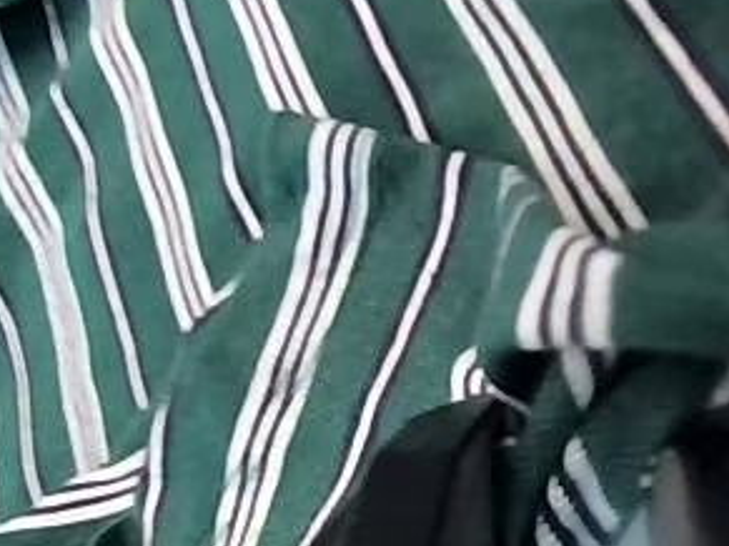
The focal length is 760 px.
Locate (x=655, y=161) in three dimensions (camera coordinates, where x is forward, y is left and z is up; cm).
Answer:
(9.7, -3.8, 1.5)

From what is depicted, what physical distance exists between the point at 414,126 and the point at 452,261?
0.026 metres

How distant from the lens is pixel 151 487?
0.490ft

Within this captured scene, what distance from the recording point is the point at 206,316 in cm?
15.3

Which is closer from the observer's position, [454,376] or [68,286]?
[454,376]

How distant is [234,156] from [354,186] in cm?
3.8

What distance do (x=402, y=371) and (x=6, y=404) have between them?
12.2 cm

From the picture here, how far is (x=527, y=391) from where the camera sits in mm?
85

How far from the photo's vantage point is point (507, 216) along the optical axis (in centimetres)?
10.7

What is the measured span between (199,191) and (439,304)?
0.070 m

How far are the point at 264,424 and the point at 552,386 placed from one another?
0.065 m

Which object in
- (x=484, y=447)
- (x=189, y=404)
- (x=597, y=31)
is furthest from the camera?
(x=189, y=404)

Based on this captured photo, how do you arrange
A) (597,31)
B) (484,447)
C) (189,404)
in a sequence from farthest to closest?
1. (189,404)
2. (597,31)
3. (484,447)

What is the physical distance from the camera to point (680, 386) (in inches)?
2.99

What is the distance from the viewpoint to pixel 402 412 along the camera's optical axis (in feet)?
0.376

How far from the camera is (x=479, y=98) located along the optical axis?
0.120 m

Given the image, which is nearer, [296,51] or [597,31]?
[597,31]

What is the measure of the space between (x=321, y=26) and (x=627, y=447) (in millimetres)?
100

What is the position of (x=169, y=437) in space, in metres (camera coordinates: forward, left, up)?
(0.149, 0.035, -0.030)

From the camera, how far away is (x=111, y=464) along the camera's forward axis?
0.164 metres

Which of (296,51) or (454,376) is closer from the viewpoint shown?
(454,376)

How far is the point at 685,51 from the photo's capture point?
9.7 centimetres

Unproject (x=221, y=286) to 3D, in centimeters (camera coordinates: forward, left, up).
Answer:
(15.5, 2.6, -0.3)
